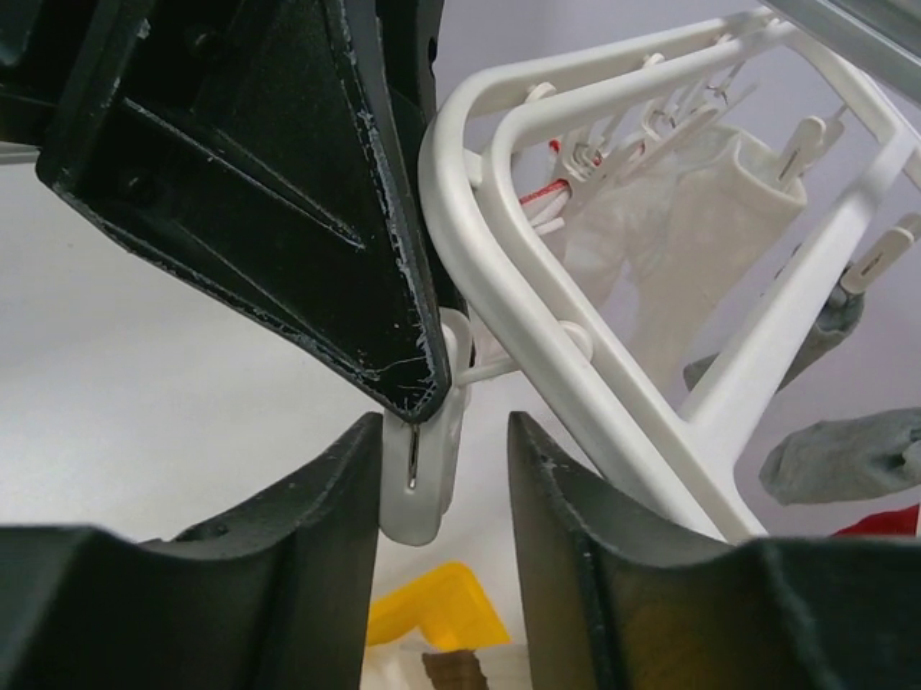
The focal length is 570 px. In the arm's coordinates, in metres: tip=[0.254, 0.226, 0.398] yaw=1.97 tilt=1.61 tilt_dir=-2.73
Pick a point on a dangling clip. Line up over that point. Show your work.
Dangling clip: at (423, 475)
Going straight down, the gripper lands at: (446, 426)
Gap right in the picture ~ -0.008 m
Gap up in the picture ~ -0.019 m
Picture right, in the arm's axes = (cos(yaw), sin(yaw)) = (cos(1.97), sin(1.97)) = (-0.389, 0.921)
Picture up, in the arm's axes = (-sin(yaw), cos(yaw)) = (-0.921, -0.389)
Move = gap right * picture right + gap up * picture up = -0.008 * (-0.389, 0.921) + (-0.019) * (-0.921, -0.389) = (0.021, 0.000) m
Goal = tip + move = (0.254, 0.226) + (0.021, 0.000) = (0.275, 0.226) m
Distance to move = sqrt(0.021**2 + 0.000**2) = 0.021 m
Lined up before the move (within 0.02 m)? 0.021 >= 0.02, so no
